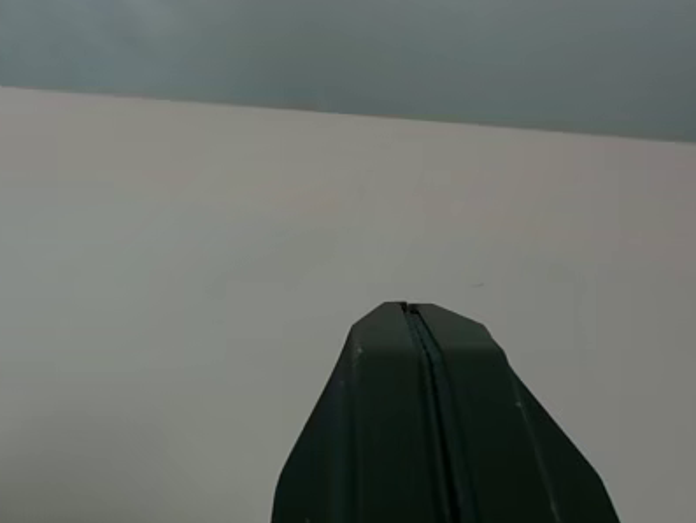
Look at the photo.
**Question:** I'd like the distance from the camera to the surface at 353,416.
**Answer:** 0.067 m, roughly.

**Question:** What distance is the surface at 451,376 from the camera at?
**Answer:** About 0.072 m from the camera.

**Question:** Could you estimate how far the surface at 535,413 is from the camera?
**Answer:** Roughly 0.071 m.

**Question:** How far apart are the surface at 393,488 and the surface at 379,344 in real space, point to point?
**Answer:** Around 0.020 m, point to point.

